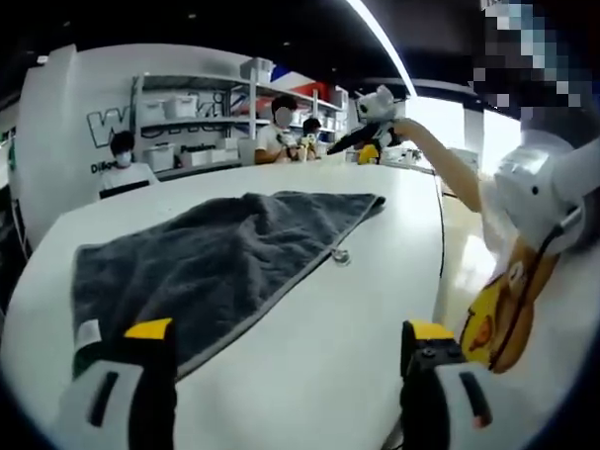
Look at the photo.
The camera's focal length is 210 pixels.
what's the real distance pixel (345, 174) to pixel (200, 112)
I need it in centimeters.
251.2 cm.
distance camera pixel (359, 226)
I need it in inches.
15.8 in.
